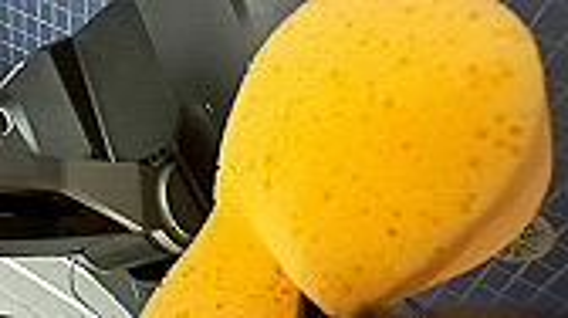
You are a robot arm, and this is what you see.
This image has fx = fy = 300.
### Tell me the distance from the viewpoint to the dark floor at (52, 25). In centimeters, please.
It's about 76.4 centimeters away.

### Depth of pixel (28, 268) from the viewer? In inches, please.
Depth: 39.5 inches.

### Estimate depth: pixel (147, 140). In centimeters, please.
Its depth is about 44.7 centimeters.

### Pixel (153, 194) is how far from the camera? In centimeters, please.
I'd estimate 32.4 centimeters.

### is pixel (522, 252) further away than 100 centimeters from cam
no

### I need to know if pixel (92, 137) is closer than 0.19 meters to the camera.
no

